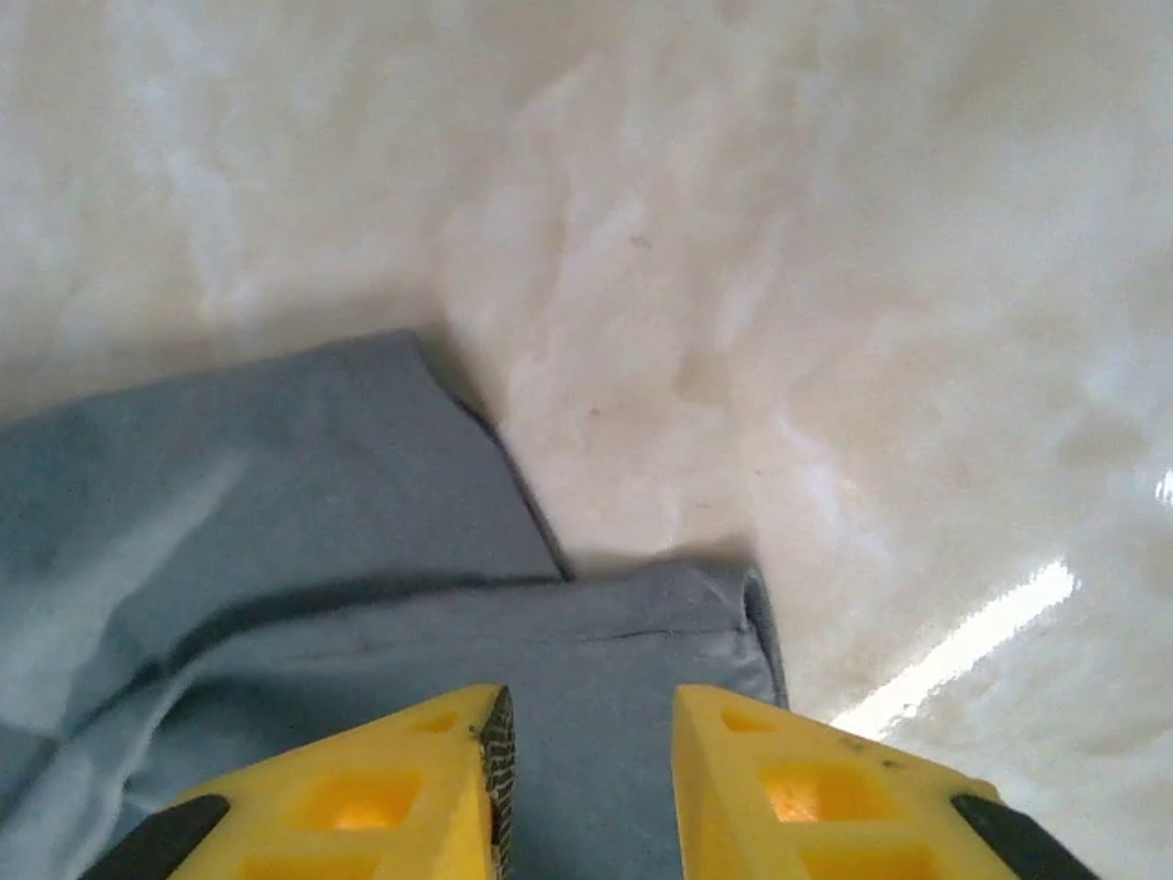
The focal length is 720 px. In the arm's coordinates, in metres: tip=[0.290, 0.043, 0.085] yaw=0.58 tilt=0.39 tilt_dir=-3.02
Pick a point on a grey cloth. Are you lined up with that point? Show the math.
Grey cloth: pixel (270, 554)
Spot straight below the gripper: (707, 512)
Error right in the picture ≈ -0.119 m
Error up in the picture ≈ -0.025 m
Picture right, in the arm's axes = (cos(yaw), sin(yaw)) = (cos(0.58), sin(0.58)) = (0.836, 0.548)
Picture up, in the arm's axes = (-sin(yaw), cos(yaw)) = (-0.548, 0.836)
Move = error right × picture right + error up × picture up = -0.119 × (0.836, 0.548) + (-0.025) × (-0.548, 0.836) = (-0.086, -0.086) m
Target = tip + move = (0.290, 0.043) + (-0.086, -0.086) = (0.204, -0.043) m
Length of the move = √((-0.086)² + (-0.086)²) = 0.122 m
Lined up (within 0.02 m)? 0.122 ≥ 0.02, so no
